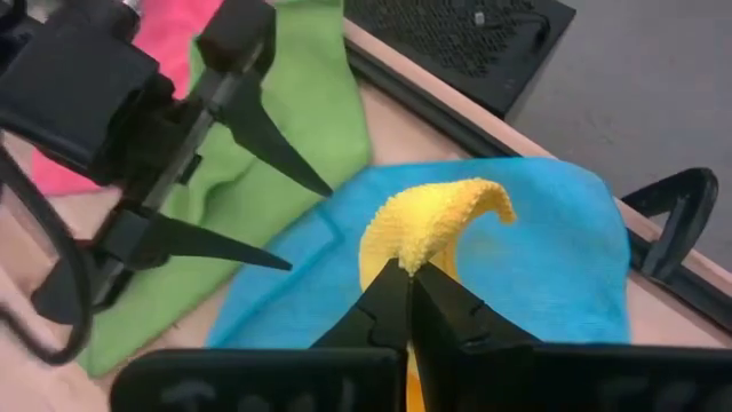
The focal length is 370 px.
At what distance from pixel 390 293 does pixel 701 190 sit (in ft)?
1.06

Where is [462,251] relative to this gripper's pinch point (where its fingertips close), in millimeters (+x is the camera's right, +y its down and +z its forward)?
(75, 20, 226)

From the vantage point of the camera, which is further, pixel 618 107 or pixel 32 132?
pixel 618 107

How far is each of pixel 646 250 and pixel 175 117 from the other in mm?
351

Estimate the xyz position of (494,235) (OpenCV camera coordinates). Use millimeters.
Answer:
(113, 24, 333)

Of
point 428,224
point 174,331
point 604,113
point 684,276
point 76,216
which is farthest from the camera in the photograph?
point 604,113

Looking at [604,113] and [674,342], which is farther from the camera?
[604,113]

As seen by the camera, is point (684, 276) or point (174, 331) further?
point (174, 331)

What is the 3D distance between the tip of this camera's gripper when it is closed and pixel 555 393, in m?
0.07

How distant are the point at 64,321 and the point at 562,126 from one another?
4.356 ft

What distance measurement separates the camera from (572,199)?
0.32m

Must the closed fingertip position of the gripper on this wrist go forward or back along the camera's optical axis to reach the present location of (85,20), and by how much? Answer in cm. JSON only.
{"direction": "forward", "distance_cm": 2.0}

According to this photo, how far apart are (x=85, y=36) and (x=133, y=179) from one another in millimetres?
72

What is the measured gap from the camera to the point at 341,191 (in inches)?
14.13

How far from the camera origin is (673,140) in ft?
3.75

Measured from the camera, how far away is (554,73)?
1.25m

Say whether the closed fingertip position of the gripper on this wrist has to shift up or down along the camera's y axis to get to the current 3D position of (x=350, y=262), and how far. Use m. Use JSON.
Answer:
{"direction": "down", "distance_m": 0.032}

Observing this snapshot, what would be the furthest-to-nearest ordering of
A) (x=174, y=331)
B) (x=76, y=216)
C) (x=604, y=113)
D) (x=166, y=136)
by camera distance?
1. (x=604, y=113)
2. (x=76, y=216)
3. (x=174, y=331)
4. (x=166, y=136)

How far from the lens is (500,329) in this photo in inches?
2.54

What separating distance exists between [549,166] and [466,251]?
104 millimetres

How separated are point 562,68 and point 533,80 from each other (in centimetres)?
72.6

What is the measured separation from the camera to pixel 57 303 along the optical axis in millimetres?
160

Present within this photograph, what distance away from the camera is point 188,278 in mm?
357

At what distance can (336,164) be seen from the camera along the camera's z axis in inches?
13.95

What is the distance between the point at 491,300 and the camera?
322mm

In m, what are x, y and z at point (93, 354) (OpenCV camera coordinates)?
(-0.265, 0.141, 0.355)

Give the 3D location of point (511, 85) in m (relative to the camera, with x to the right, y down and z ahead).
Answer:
(0.252, -0.215, 0.648)
